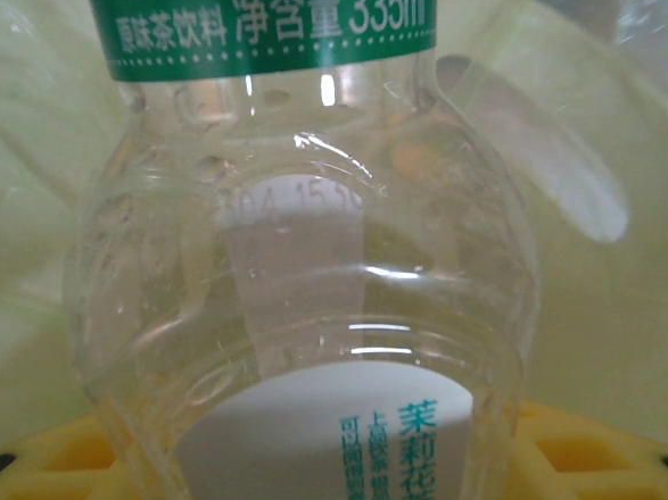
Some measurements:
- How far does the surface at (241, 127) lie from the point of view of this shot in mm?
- Close to 181 mm.
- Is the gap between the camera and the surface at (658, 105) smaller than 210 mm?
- yes
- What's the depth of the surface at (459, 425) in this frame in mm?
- Around 56 mm.
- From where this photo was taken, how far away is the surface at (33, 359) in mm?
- Roughly 203 mm.
